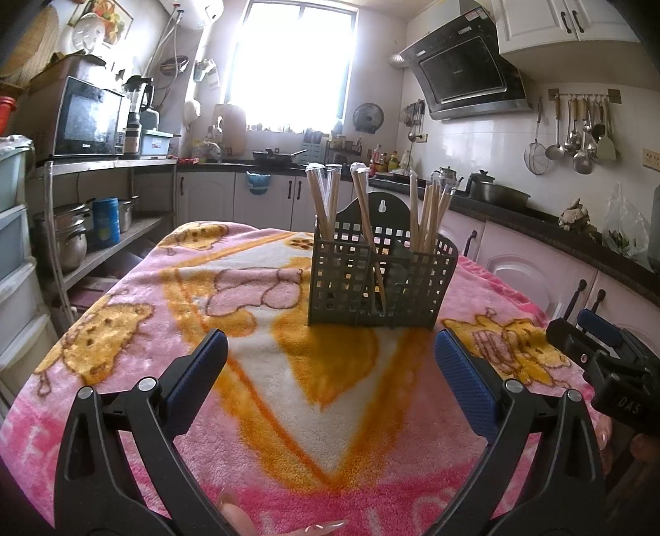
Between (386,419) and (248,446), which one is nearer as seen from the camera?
(248,446)

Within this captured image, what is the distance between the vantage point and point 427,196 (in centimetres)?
34.4

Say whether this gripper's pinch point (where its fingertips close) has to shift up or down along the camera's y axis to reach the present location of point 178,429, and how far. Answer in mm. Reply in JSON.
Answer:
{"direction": "down", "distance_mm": 20}

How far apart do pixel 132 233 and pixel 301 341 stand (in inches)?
45.61

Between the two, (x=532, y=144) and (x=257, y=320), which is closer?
(x=257, y=320)

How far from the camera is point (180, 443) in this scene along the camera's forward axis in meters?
0.126

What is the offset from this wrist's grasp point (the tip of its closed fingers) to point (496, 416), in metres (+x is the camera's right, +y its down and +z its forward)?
(0.050, 0.011, -0.077)

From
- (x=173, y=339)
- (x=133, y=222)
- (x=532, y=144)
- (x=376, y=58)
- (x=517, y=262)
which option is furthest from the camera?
(x=376, y=58)

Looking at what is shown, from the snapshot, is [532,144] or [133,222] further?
[133,222]

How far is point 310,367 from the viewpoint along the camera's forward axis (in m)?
0.234

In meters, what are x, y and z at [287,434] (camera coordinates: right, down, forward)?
(-0.032, 0.129, 0.158)

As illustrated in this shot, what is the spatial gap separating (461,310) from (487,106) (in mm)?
1338

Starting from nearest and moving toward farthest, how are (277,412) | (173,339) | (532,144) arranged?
1. (277,412)
2. (173,339)
3. (532,144)

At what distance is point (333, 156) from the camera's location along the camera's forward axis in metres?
2.081

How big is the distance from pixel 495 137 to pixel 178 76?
225.0cm

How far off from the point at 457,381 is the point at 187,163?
1.812 metres

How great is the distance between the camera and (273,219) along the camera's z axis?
170.3 cm

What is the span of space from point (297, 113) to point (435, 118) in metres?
1.219

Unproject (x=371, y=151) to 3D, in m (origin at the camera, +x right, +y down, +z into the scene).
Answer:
(0.375, -0.996, 2.112)

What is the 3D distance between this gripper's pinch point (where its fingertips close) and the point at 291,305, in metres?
0.218

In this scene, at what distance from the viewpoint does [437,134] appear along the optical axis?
162.0cm

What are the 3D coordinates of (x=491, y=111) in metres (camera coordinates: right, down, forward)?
(0.909, -0.851, 1.019)

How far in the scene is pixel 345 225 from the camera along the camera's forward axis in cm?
33.9

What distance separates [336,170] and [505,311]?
385mm

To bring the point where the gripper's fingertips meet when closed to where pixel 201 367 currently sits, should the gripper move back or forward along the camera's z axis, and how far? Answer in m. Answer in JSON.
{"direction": "back", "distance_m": 0.048}

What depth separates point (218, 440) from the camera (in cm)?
13.9

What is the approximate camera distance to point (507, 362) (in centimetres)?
25.4
